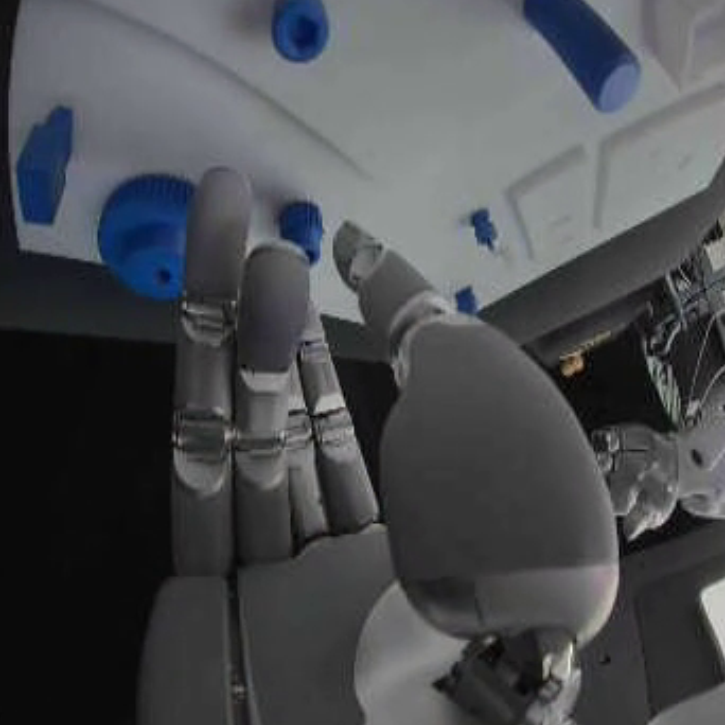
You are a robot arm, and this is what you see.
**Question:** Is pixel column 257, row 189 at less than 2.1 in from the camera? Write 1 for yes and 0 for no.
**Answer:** 0

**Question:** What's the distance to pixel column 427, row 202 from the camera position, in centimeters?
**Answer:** 14.5 cm

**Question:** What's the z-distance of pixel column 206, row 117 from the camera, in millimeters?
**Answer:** 77 mm

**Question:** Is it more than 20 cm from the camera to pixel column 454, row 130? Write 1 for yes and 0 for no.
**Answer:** 0

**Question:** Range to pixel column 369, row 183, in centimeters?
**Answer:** 12.6 cm

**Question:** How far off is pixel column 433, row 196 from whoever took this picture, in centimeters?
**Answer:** 14.2 cm

